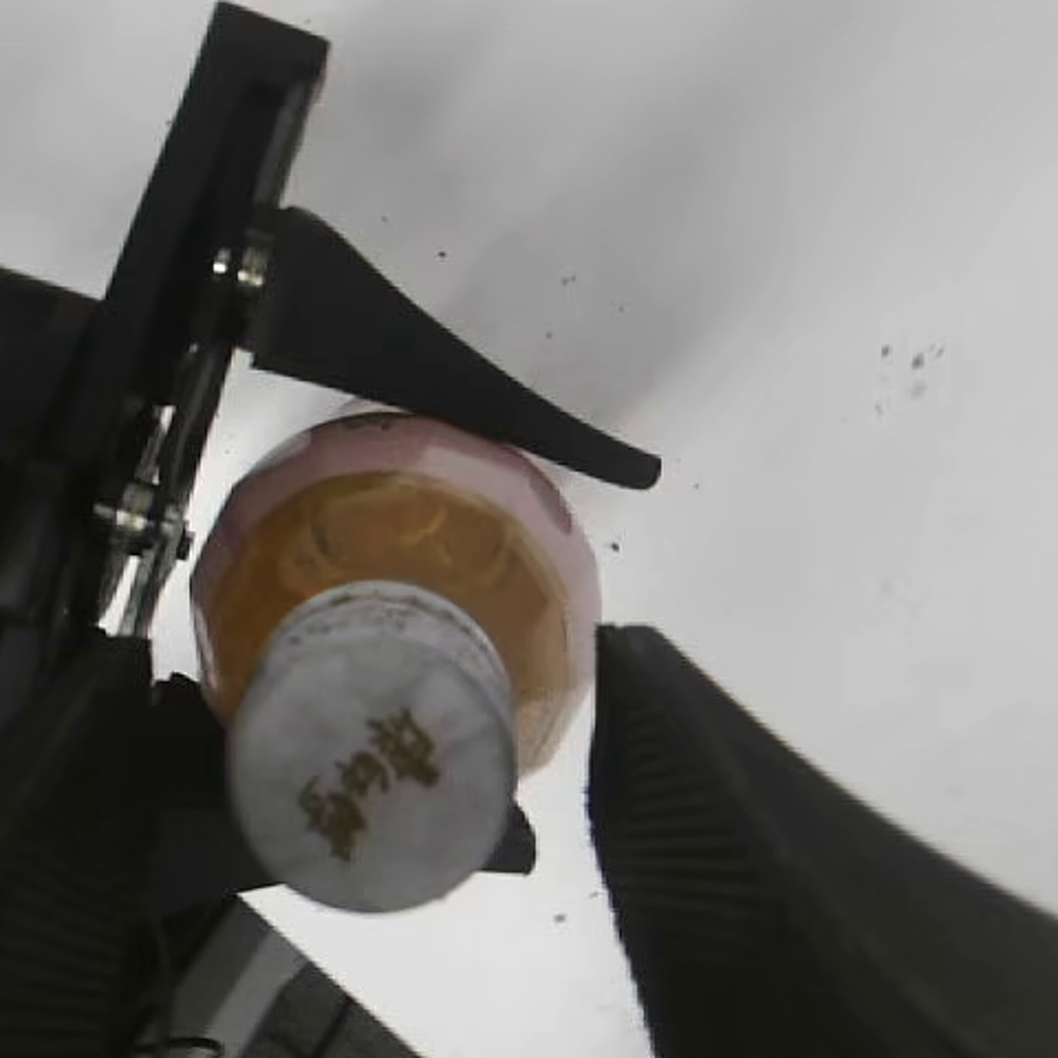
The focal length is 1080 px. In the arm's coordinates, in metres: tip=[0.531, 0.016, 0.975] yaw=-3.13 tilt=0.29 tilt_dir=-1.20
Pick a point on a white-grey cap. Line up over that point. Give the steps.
White-grey cap: pixel (371, 748)
Where the gripper would land: (376, 713)
Offset right in the image: about 0.001 m
Offset up in the image: about 0.002 m
Image right, in the arm's axes = (cos(yaw), sin(yaw)) = (cos(-3.13), sin(-3.13)) = (-1.000, -0.012)
Image up, in the arm's axes = (-sin(yaw), cos(yaw)) = (0.012, -1.000)
Move = offset right * image right + offset up * image up = 0.001 * (-1.000, -0.012) + 0.002 * (0.012, -1.000) = (-0.001, -0.002) m
New position = tip + move = (0.531, 0.016) + (-0.001, -0.002) = (0.530, 0.014) m
Length of the move = sqrt((-0.001)^2 + (-0.002)^2) = 0.002 m
Lined up before moving (within 0.02 m)? 0.002 < 0.02, so yes
